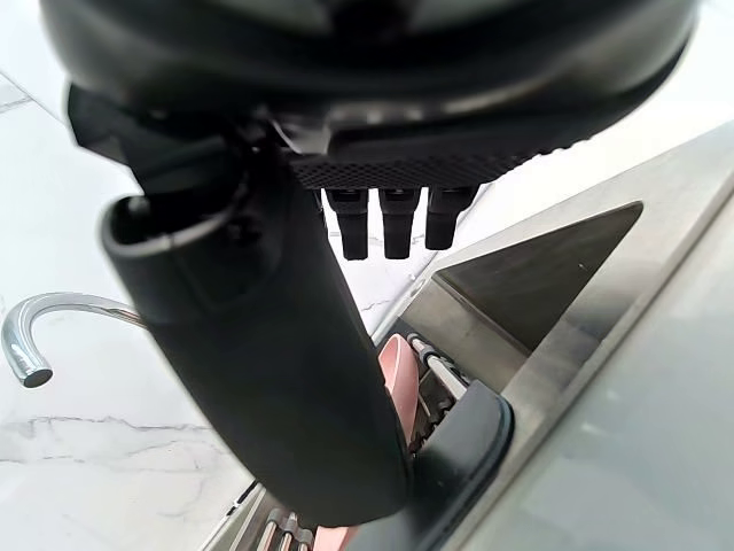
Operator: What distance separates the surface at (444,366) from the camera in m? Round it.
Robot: 0.22
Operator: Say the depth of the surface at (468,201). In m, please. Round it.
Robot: 0.12
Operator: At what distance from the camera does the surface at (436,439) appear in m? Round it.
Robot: 0.09
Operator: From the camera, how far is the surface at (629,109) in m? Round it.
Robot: 0.05
